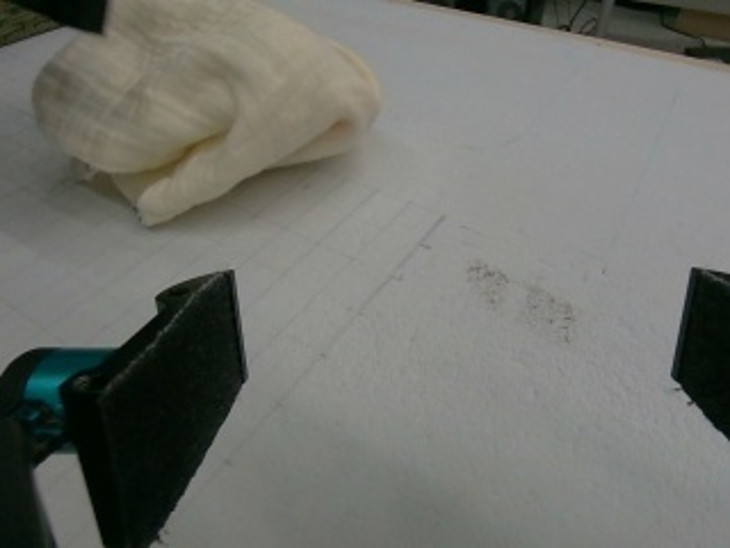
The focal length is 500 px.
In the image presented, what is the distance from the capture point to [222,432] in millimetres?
164

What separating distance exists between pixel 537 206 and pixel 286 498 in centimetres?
17.4

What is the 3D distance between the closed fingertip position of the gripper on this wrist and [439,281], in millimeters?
97

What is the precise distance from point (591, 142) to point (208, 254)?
220 mm

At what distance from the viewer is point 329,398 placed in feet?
0.562

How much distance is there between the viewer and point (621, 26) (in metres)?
2.176

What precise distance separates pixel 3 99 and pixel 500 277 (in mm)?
347

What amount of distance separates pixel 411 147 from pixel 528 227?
0.089 metres

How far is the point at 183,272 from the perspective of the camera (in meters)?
0.219

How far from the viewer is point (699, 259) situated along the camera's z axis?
0.209m

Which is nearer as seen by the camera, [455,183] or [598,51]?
[455,183]

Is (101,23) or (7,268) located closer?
(101,23)

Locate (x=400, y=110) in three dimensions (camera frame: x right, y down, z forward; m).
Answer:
(0.023, -0.104, 0.315)

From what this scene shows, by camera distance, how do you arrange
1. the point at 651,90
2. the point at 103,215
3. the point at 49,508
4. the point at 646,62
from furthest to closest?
the point at 646,62, the point at 651,90, the point at 103,215, the point at 49,508

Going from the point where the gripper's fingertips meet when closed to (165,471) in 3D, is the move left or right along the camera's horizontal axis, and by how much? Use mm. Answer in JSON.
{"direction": "left", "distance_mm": 46}

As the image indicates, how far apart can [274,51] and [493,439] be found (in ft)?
0.590

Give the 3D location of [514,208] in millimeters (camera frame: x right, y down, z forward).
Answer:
(74, -32, 239)

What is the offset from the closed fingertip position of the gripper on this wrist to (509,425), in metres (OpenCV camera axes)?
(0.030, 0.044, 0.048)

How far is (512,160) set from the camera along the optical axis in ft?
0.883

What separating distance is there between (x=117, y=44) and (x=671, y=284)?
26.5cm

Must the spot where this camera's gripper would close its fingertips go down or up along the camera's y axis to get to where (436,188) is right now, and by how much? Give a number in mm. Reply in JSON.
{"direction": "up", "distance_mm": 50}

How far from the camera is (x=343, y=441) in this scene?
0.524ft

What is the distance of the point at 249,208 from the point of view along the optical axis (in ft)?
0.818

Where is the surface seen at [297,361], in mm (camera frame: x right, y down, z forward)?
(-24, 32, 183)

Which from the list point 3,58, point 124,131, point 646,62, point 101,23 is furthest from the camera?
point 3,58

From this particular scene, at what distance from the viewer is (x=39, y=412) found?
7.0cm
